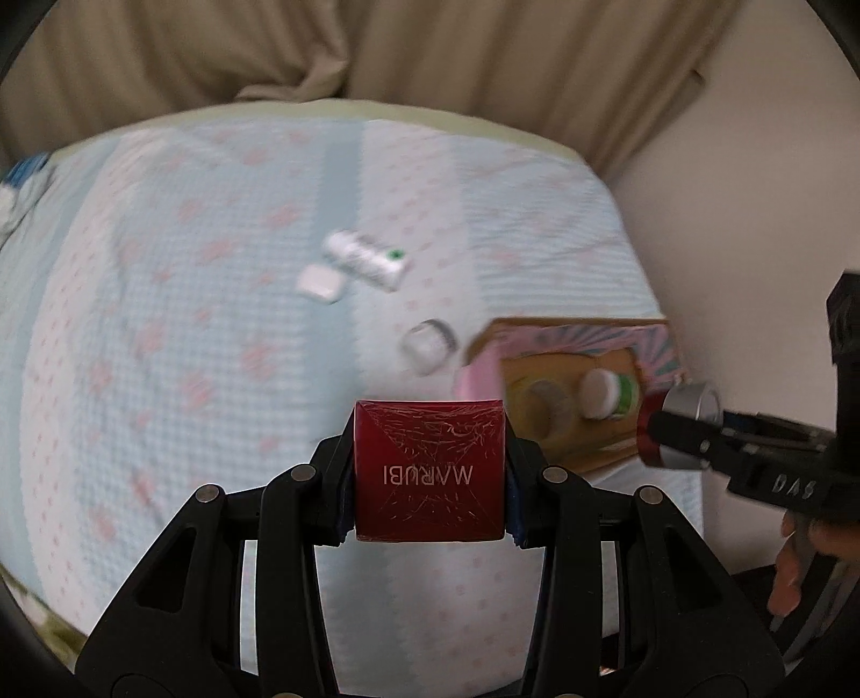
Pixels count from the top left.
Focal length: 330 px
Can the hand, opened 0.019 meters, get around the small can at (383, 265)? No
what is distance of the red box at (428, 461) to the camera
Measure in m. 0.083 meters
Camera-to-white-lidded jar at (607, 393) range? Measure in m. 0.370 meters
